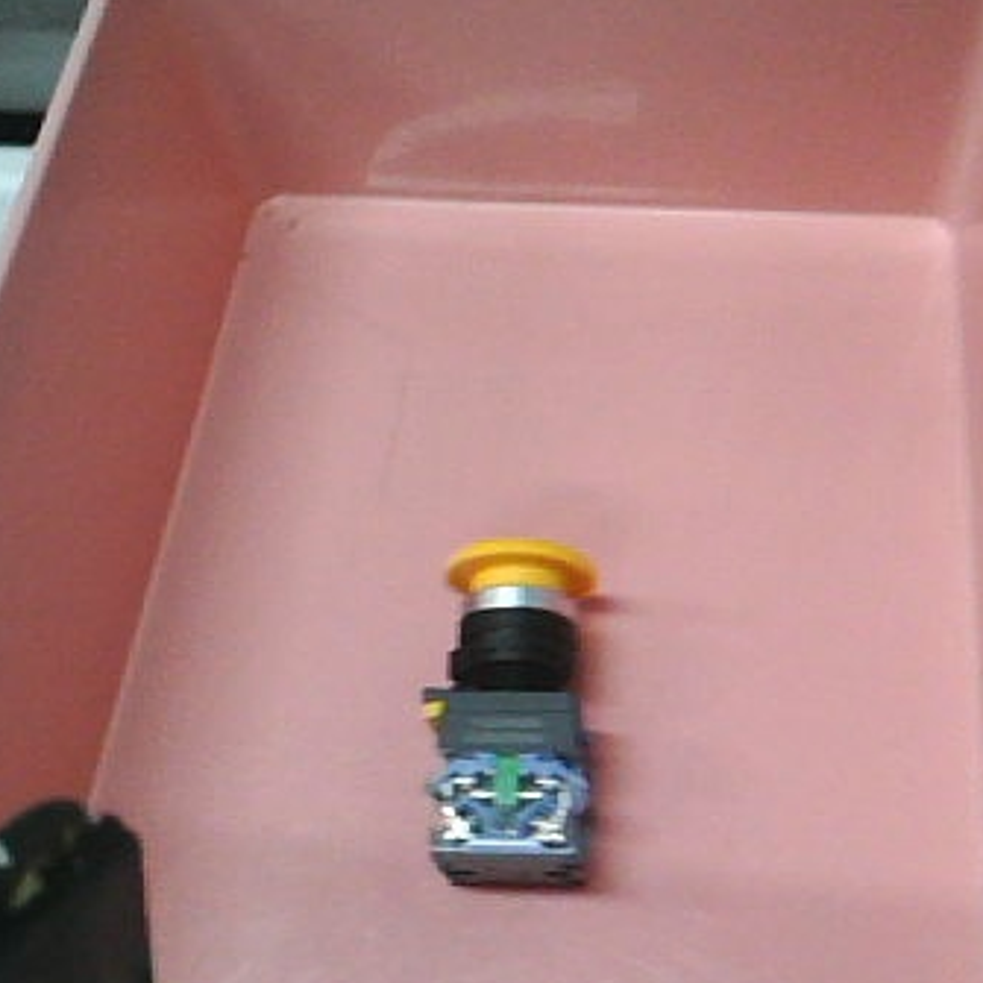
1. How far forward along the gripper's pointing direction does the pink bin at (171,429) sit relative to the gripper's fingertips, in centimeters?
28.4 cm
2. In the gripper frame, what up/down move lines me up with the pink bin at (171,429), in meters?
Down 0.052 m
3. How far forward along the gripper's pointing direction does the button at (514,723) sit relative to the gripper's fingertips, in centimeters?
19.3 cm
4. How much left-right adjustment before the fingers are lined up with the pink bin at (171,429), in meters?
Left 0.119 m
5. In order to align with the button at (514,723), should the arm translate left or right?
Left
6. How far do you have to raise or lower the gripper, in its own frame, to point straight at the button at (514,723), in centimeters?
Down 9.2 cm
